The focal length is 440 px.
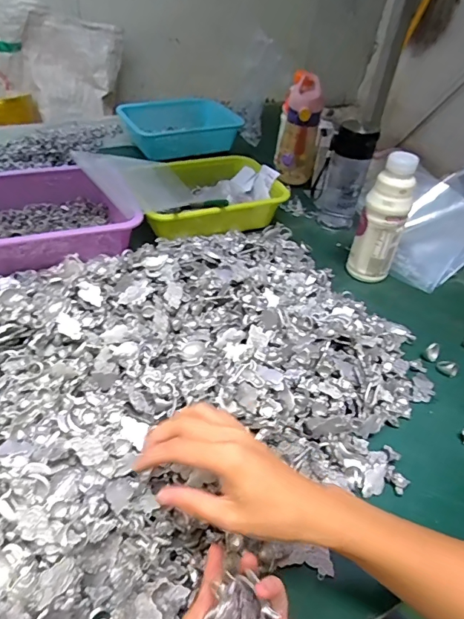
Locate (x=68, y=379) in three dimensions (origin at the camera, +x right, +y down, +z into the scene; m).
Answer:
(-0.174, 0.075, 0.454)

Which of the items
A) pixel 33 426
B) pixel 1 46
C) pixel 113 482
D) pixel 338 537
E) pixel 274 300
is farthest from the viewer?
pixel 1 46

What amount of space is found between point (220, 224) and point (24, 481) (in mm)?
547

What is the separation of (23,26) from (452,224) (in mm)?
1560

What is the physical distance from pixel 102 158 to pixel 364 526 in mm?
732

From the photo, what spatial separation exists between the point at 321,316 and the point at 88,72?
160.2cm

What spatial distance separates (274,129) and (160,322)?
0.838 metres

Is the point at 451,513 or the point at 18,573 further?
the point at 451,513

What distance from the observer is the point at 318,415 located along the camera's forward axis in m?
0.459

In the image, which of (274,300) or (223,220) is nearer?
(274,300)

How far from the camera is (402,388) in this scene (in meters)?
0.550

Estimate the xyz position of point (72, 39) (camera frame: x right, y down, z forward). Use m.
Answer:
(-0.574, -0.962, 1.602)

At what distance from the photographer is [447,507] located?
432 millimetres

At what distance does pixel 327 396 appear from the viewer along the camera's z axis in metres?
0.472

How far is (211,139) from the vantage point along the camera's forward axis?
3.425 ft

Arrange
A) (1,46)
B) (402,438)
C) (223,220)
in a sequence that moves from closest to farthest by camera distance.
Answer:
(402,438), (223,220), (1,46)

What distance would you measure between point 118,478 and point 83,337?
179 millimetres

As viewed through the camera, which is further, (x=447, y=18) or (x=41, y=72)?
(x=447, y=18)

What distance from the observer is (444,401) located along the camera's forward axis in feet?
1.781

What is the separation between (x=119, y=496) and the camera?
34.9cm

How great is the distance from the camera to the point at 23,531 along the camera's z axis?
0.319 metres

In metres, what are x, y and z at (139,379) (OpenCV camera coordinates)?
(-0.096, 0.073, 0.448)

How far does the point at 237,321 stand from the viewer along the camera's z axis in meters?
0.537
